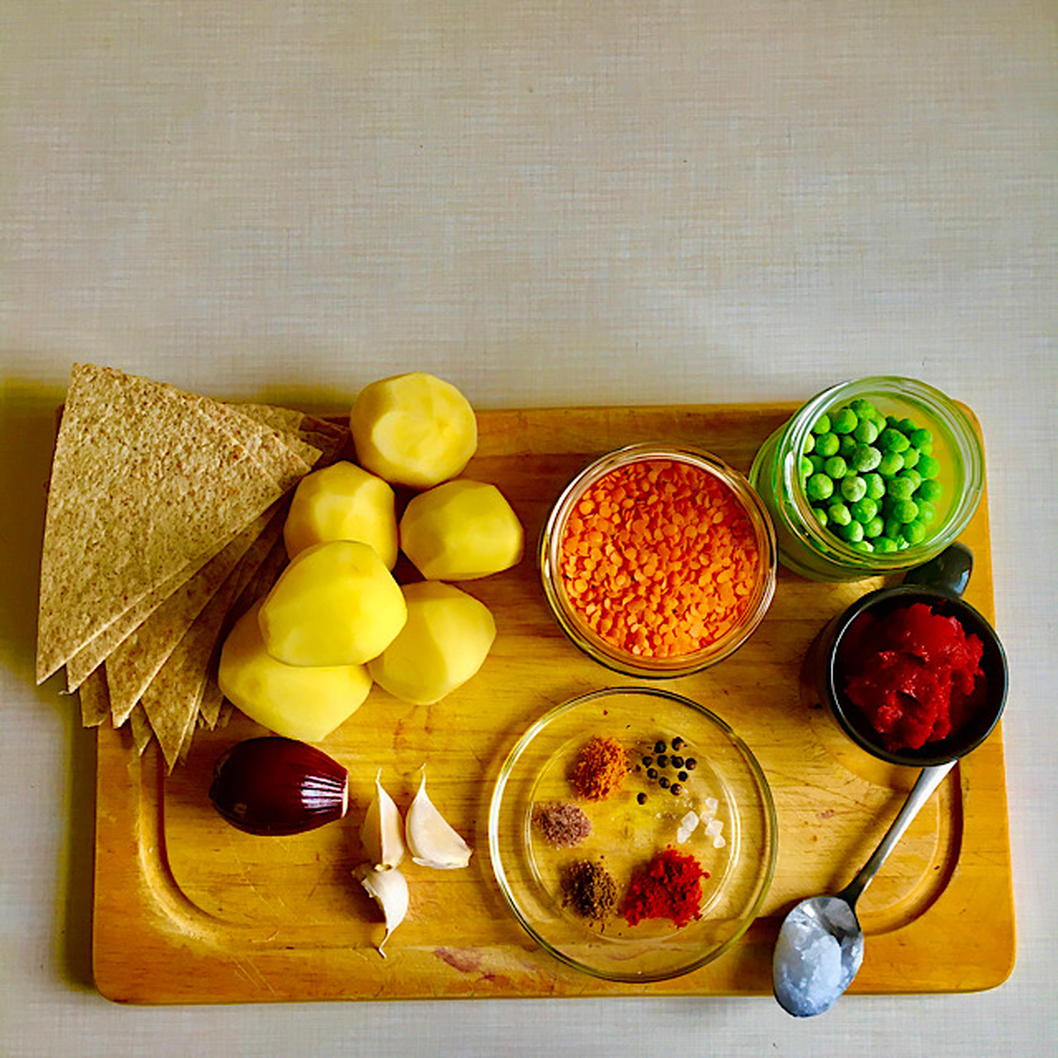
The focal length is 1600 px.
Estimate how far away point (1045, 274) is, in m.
0.677
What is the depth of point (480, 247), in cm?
67.9
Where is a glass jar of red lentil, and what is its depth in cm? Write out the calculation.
Pixel: (658, 560)
Endpoints: (538, 557), (775, 563)
Size in the image = √((775 − 538)² + (563 − 557)²) = 237 px
Physical size ≈ 8.9 cm
Distance = focal length × physical size ÷ size in the image = 1600 × 8.9 ÷ 237 = 60.1 cm
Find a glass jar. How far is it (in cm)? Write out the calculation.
Pixel: (577, 618)
Endpoints: (543, 588), (774, 540)
Size in the image = √((774 − 543)² + (588 − 540)²) = 236 px
Physical size ≈ 8.8 cm
Distance = focal length × physical size ÷ size in the image = 1600 × 8.8 ÷ 236 = 59.7 cm
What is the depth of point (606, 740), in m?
0.638
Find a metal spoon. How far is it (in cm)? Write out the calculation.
Pixel: (835, 926)
Endpoints: (785, 1009), (951, 760)
Size in the image = √((951 − 785)² + (1009 − 760)²) = 299 px
Physical size ≈ 11.6 cm
Distance = focal length × physical size ÷ size in the image = 1600 × 11.6 ÷ 299 = 62.1 cm
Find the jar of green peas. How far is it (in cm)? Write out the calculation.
Pixel: (870, 479)
Endpoints: (774, 522), (976, 431)
Size in the image = √((976 − 774)² + (522 − 431)²) = 222 px
Physical size ≈ 8.2 cm
Distance = focal length × physical size ÷ size in the image = 1600 × 8.2 ÷ 222 = 59.1 cm
